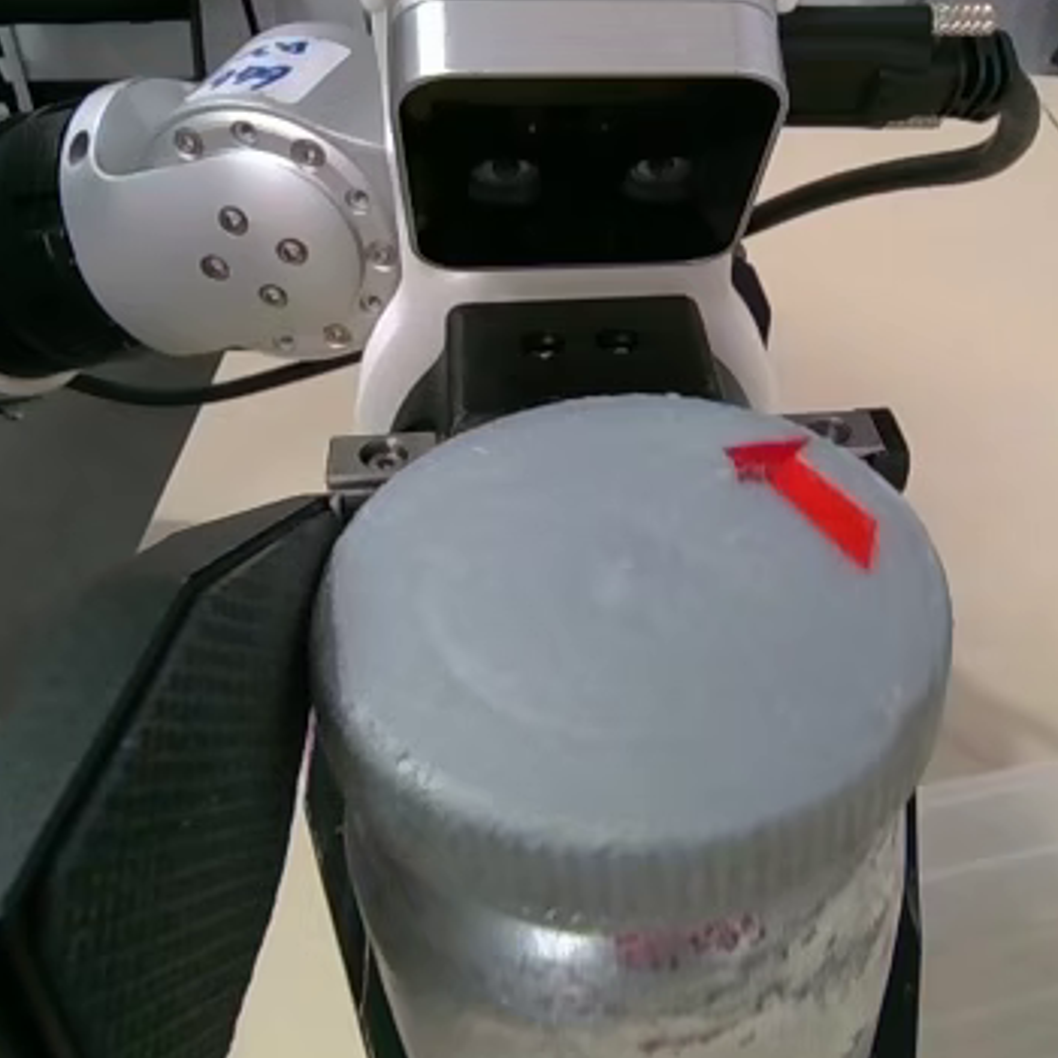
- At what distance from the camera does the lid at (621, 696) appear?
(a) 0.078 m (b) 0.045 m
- (a)
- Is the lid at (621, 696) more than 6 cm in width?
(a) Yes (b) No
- (b)
